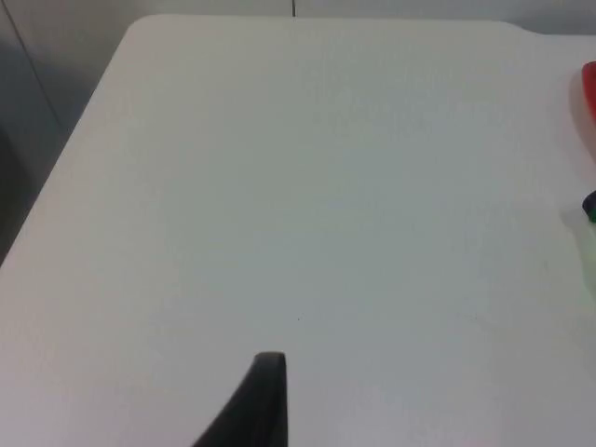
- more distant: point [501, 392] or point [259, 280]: point [259, 280]
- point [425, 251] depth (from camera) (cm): 49.6
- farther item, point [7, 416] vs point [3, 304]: point [3, 304]
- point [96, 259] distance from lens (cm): 49.8
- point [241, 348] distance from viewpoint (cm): 43.9
